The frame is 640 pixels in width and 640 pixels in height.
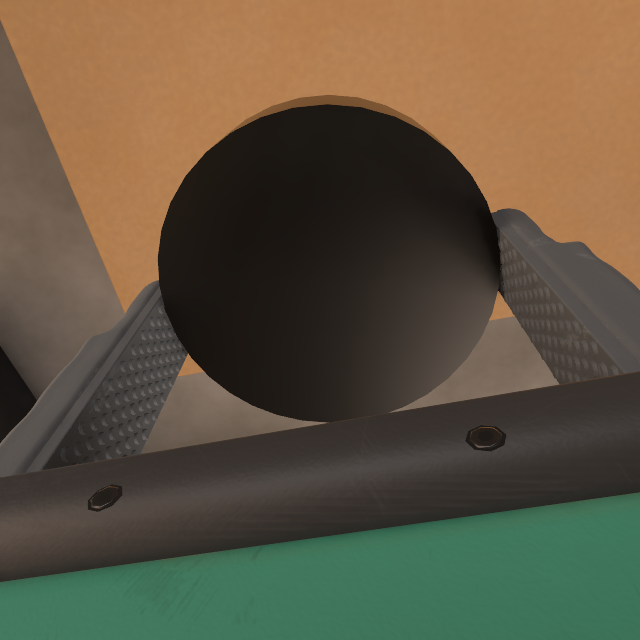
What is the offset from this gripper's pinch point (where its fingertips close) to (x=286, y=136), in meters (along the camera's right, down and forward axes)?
(-0.013, -0.036, -0.037)

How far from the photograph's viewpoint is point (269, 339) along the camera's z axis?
17.7 centimetres

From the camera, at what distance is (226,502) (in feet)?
0.221

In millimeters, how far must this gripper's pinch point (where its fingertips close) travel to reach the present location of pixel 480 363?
516

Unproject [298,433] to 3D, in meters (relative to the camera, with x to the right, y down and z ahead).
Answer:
(-0.003, 0.016, 0.076)

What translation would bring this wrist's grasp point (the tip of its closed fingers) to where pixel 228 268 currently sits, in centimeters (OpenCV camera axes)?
(-3.2, -0.2, -1.9)

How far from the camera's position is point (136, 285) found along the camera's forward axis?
406mm

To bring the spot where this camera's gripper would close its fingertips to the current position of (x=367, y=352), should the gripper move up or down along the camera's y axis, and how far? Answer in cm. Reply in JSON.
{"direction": "down", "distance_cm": 2.4}

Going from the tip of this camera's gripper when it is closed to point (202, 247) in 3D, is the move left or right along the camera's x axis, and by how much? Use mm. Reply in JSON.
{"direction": "left", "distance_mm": 39}

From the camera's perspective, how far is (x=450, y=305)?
0.170m

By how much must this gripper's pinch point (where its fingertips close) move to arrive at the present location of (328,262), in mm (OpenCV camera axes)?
(-1, -3, -21)

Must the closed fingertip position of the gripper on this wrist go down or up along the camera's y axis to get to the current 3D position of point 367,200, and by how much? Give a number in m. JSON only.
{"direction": "up", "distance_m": 0.020}

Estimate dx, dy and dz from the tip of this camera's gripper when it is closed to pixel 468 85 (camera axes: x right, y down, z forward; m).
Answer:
(0.088, -0.131, 0.154)

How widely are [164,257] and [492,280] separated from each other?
0.325 feet

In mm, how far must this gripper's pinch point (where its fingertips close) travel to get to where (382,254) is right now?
27

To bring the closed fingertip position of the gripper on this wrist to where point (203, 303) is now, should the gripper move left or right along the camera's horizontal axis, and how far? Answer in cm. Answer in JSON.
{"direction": "left", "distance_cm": 4.0}

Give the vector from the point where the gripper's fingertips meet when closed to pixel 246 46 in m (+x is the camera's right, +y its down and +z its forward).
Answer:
(-0.049, -0.152, 0.147)

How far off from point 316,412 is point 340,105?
100 mm

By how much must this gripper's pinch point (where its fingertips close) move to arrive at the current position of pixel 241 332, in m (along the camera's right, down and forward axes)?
(-0.029, 0.018, -0.009)

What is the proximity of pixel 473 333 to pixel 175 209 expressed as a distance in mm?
99
